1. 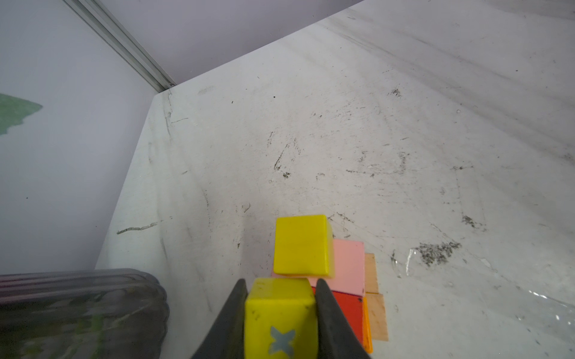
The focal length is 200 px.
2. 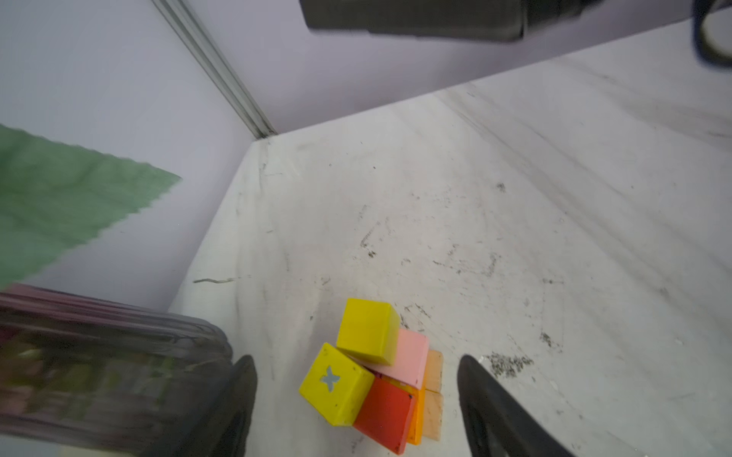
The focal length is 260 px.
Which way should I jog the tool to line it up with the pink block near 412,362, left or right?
Going by the photo, right.
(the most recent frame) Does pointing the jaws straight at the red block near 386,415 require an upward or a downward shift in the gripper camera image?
In the picture, down.
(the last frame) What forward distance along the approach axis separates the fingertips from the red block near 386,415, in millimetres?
28 mm more.
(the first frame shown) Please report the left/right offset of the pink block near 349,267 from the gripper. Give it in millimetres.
Roughly 43 mm to the right.
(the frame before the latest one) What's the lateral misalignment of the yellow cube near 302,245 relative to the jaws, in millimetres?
Something like 12 mm to the right.
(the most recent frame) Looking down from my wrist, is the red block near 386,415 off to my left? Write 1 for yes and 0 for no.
0
